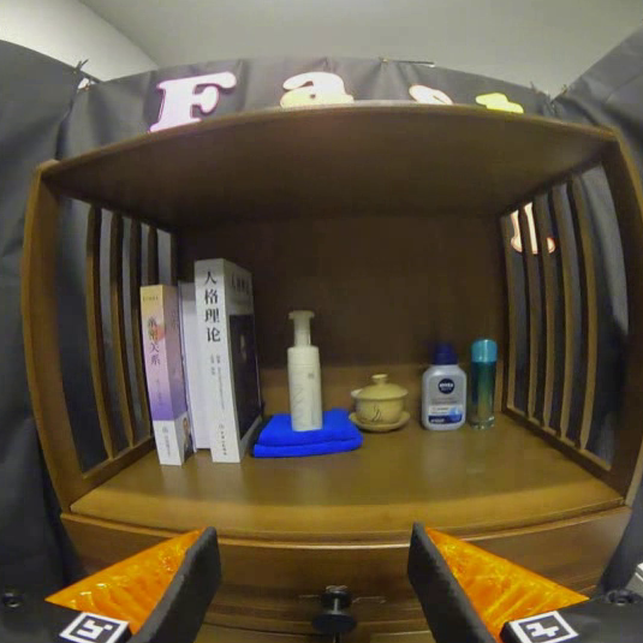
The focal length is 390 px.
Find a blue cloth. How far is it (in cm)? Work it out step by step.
Pixel: (337, 439)
Opposite edges: (257, 439), (356, 428)
Span in pixels = sqrt((356 - 257)^2 + (439 - 428)^2) = 100 px
Physical span ≈ 12.7 cm
Distance = focal length * physical span / span in pixels = 390 * 12.7 / 100 = 49.5 cm
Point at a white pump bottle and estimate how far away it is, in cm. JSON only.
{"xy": [304, 379], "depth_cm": 53.3}
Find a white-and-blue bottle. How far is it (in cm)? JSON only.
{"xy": [442, 385], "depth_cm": 53.5}
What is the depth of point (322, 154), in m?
0.337
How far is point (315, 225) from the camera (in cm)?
59.7
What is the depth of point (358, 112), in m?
0.249
